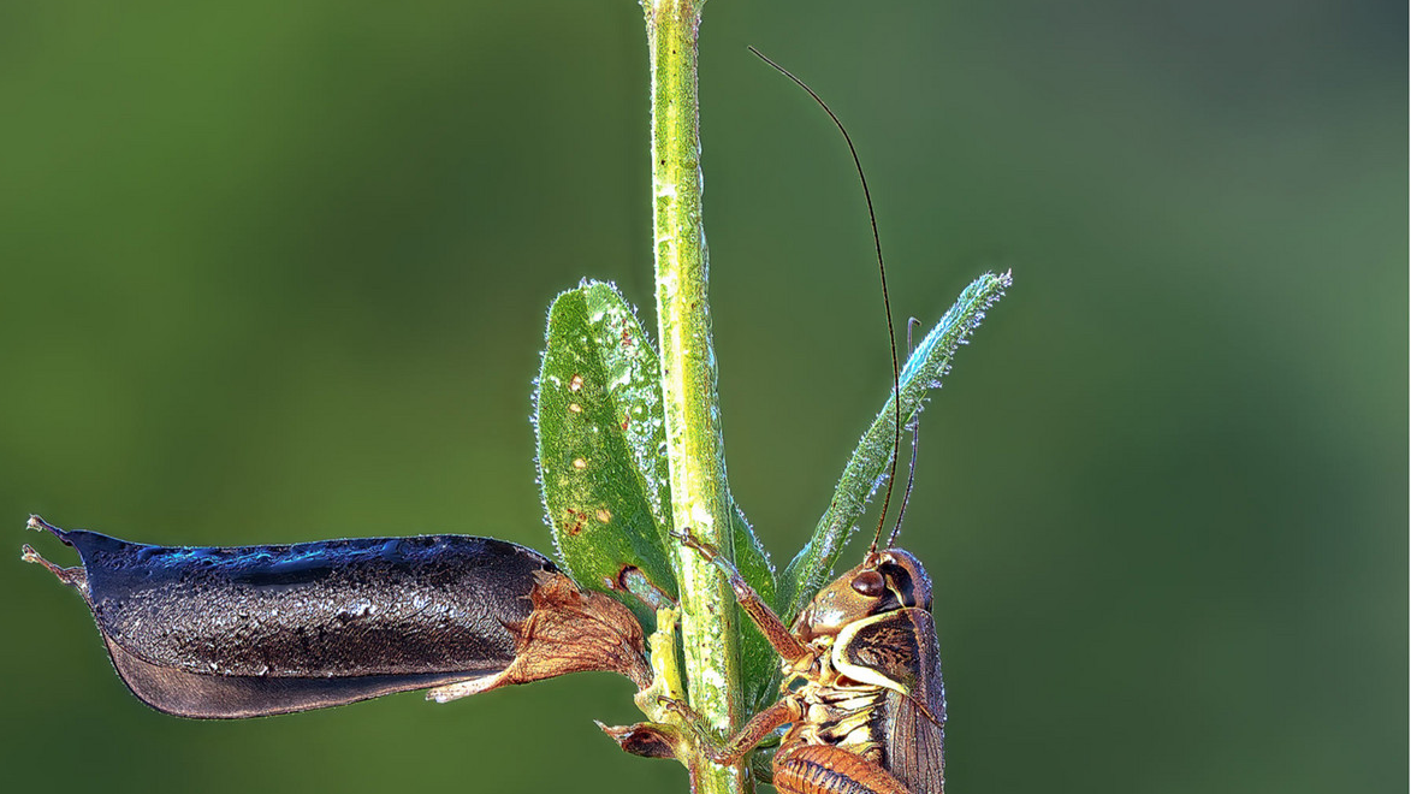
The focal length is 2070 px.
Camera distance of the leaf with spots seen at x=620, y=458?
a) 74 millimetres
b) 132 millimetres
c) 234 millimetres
a)
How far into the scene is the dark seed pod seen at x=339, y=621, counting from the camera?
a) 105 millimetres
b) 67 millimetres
b)
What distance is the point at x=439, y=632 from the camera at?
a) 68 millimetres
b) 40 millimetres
a)
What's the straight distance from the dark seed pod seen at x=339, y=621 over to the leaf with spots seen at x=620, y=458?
13 millimetres
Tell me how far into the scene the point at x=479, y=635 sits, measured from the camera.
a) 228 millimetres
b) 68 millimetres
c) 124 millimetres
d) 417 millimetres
b)
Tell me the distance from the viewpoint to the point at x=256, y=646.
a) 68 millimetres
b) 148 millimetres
a)
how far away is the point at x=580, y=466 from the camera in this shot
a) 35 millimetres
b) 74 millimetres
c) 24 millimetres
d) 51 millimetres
b)
